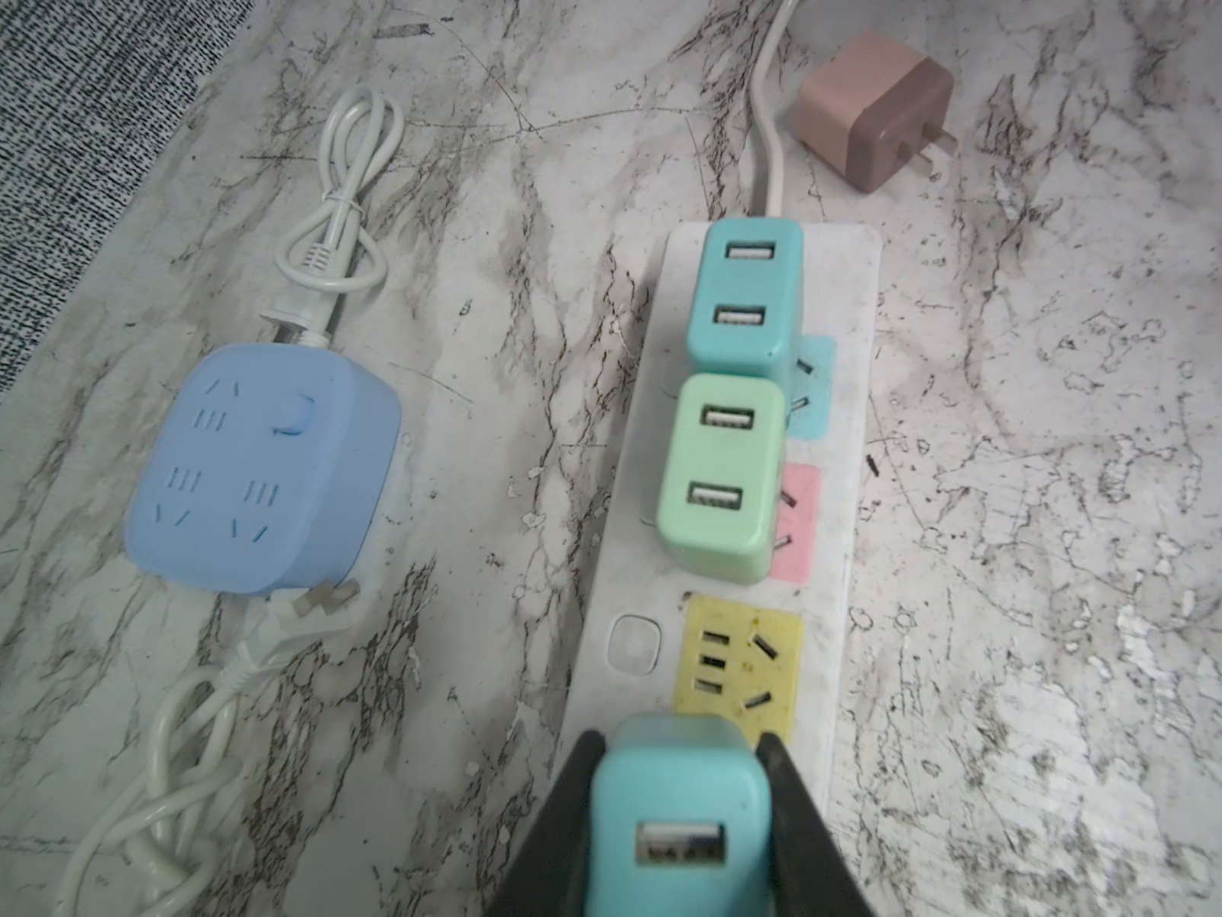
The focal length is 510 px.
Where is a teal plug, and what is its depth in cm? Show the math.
Location: (680, 785)
Edges: (590, 815), (771, 815)
Size in pixels = 771 - 590 = 181 px
Physical size ≈ 2.5 cm
Distance = focal length · physical size / size in pixels = 510 · 2.5 / 181 = 7.0 cm
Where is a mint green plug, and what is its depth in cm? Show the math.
Location: (726, 447)
Edges: (664, 471), (779, 484)
Size in pixels = √((779 - 664)² + (484 - 471)²) = 116 px
Physical size ≈ 2.5 cm
Distance = focal length · physical size / size in pixels = 510 · 2.5 / 116 = 11.0 cm
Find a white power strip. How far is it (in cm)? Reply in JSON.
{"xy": [640, 587], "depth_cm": 15.0}
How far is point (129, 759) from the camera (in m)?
0.205
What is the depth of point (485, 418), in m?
0.215
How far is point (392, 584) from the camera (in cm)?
20.2
